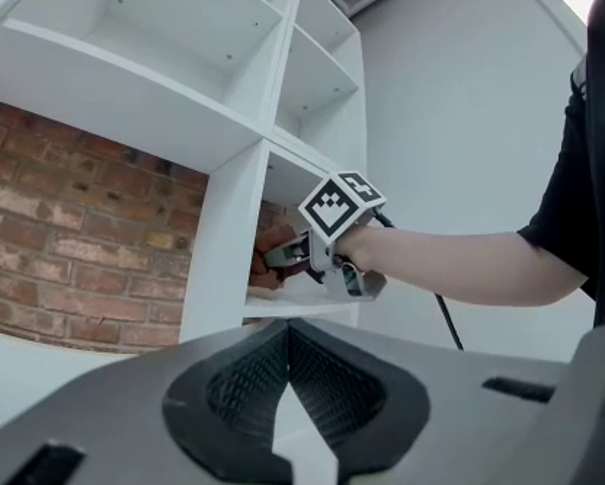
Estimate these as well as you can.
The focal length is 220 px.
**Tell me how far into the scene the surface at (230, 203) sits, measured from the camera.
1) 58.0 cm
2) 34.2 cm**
2

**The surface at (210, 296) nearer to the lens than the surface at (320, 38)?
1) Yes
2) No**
1

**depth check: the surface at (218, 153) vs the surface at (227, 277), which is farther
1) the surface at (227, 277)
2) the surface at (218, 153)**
2

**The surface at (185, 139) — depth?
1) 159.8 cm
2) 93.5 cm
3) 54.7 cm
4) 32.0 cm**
4

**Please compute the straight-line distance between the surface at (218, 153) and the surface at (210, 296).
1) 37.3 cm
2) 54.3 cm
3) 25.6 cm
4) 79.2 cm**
3

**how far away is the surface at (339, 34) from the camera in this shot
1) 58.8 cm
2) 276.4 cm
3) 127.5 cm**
1

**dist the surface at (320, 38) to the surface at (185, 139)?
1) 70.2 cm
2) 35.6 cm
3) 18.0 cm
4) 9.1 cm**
1

